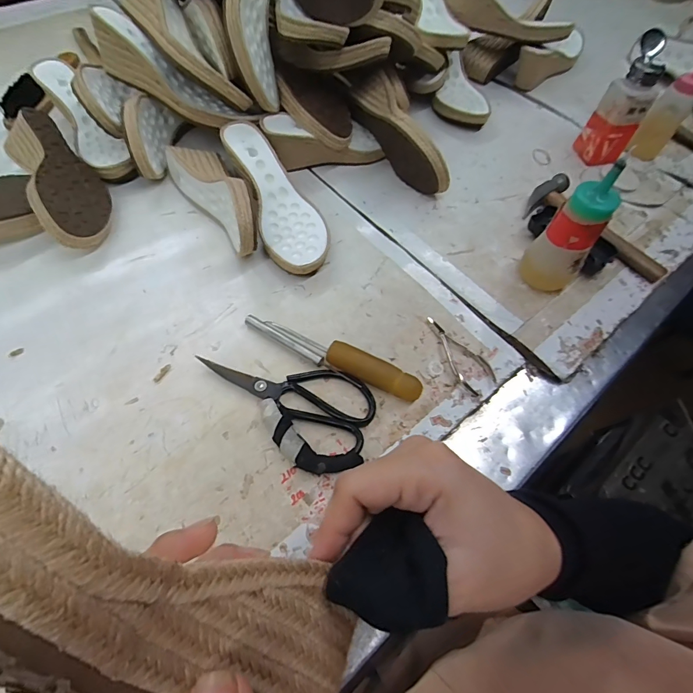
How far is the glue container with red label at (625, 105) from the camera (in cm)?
55.5
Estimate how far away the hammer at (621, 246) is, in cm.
52.2
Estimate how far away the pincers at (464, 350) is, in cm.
43.6
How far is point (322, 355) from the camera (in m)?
0.403
